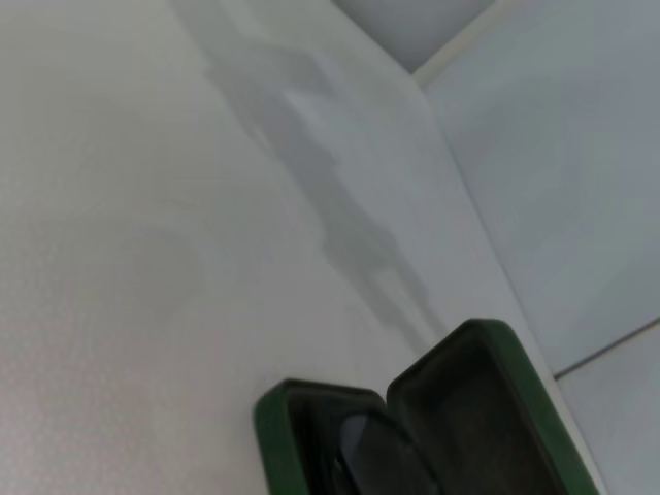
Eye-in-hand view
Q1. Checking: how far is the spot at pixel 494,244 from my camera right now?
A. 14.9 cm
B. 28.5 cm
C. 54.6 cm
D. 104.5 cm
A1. C.

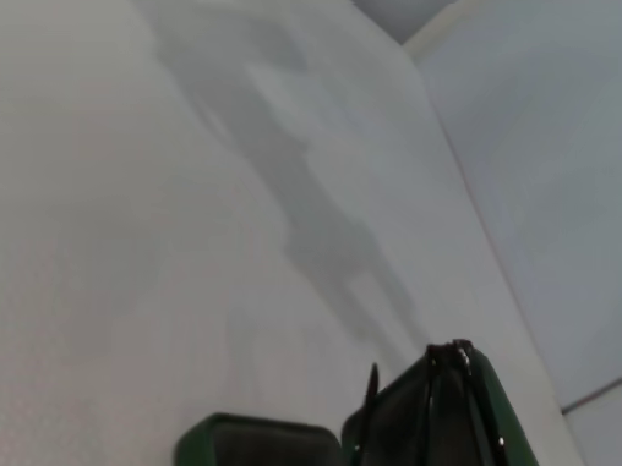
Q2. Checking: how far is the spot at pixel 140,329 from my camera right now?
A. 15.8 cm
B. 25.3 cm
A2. B.

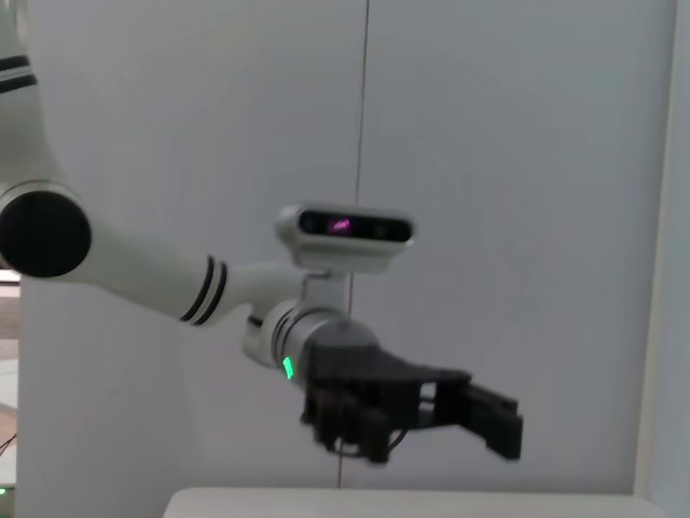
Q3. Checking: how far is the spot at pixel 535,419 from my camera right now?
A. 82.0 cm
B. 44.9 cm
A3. A.

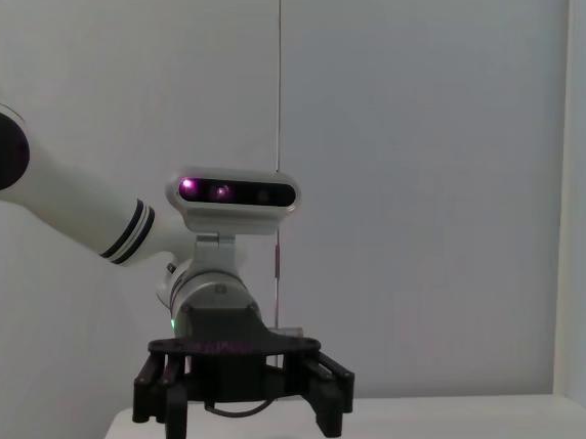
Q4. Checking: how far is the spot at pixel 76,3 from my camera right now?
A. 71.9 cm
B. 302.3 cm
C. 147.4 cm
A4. A.

